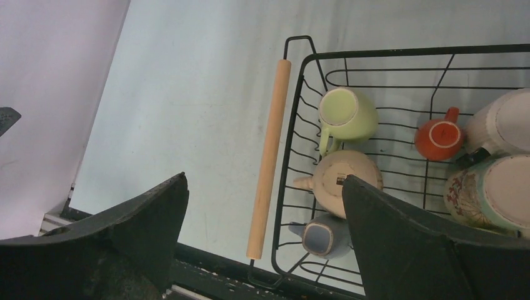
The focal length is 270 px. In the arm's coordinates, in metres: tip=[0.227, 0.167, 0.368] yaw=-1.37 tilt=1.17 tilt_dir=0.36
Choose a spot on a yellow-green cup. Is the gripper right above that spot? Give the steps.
Yellow-green cup: at (348, 115)
Going straight down, the gripper lands at: (329, 202)
Gap right in the image ≈ 0.036 m
Gap up in the image ≈ 0.115 m
Image right, in the arm's axes = (cos(yaw), sin(yaw)) = (cos(-1.37), sin(-1.37)) = (0.199, -0.980)
Image up, in the arm's axes = (-sin(yaw), cos(yaw)) = (0.980, 0.199)
Move = gap right × image right + gap up × image up = 0.036 × (0.199, -0.980) + 0.115 × (0.980, 0.199) = (0.120, -0.012) m
New position = tip + move = (0.227, 0.167) + (0.120, -0.012) = (0.347, 0.155) m
Length of the move = √(0.120² + (-0.012)²) = 0.121 m
Lined up (within 0.02 m)? 0.121 ≥ 0.02, so no
